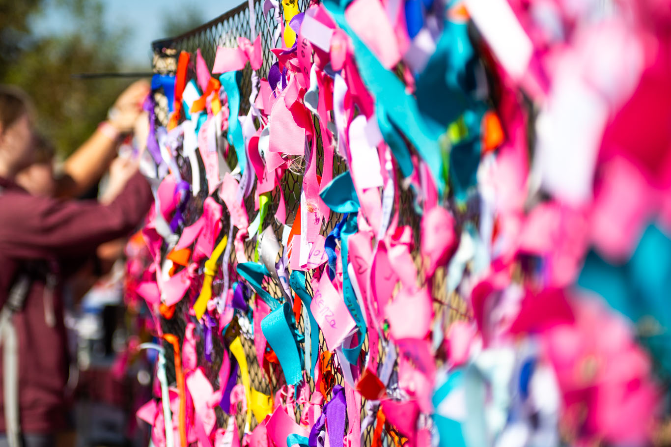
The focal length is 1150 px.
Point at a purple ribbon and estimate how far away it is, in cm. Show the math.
Location: (229, 387)
Edge pixels: (226, 414), (237, 337)
Size in pixels = sqrt((237 - 226)^2 + (414 - 337)^2) = 78 px
Physical size ≈ 11.2 cm
Depth = focal length * physical size / size in pixels = 1150 * 11.2 / 78 = 165.1 cm
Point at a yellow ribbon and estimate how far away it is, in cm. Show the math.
Location: (209, 278)
Edge pixels: (196, 318), (222, 235)
Size in pixels = sqrt((222 - 196)^2 + (318 - 235)^2) = 87 px
Physical size ≈ 13.0 cm
Depth = focal length * physical size / size in pixels = 1150 * 13.0 / 87 = 171.8 cm
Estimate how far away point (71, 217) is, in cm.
199.0
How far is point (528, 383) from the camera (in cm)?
98.2
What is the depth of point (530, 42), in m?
0.983
